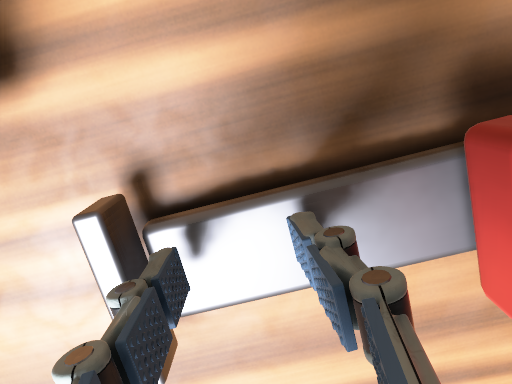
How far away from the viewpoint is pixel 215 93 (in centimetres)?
20.8

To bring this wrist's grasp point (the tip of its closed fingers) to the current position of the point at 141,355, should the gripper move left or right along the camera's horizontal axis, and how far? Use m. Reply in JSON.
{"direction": "left", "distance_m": 0.029}

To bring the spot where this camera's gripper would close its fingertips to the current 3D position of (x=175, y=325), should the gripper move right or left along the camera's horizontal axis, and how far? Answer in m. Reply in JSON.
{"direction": "left", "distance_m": 0.026}

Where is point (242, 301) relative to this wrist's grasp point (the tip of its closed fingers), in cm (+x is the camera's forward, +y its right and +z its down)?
(4.6, 0.0, 2.7)

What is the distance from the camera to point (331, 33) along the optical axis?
20.0cm

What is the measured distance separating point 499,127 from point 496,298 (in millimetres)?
80

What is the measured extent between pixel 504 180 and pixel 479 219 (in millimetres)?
32

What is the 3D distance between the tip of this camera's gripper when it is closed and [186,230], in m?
0.047

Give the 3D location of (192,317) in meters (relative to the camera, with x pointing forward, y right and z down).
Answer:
(0.245, -0.042, 0.082)

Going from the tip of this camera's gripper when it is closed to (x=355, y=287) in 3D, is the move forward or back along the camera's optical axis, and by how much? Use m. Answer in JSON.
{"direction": "back", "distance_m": 0.060}

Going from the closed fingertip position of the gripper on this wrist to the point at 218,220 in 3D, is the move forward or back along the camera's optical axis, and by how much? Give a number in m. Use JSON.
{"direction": "forward", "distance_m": 0.032}

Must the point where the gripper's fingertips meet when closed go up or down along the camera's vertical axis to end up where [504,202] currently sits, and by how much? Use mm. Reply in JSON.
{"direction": "up", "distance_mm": 31}

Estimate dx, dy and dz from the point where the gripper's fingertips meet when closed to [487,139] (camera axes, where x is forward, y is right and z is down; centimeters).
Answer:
(-1.6, 10.1, -5.6)

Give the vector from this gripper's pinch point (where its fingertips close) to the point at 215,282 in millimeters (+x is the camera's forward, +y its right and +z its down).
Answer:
(42, -15, 15)

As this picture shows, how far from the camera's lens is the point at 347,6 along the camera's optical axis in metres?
0.196

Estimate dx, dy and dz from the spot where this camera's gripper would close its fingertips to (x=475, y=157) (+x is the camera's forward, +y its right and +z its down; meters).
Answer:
(-0.006, 0.102, -0.050)

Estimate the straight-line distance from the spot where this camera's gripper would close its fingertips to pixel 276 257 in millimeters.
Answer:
42

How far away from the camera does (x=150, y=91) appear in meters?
0.208

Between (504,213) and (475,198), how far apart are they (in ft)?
0.068

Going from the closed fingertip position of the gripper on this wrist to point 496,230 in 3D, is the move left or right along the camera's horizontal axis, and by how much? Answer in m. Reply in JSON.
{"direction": "right", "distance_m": 0.110}
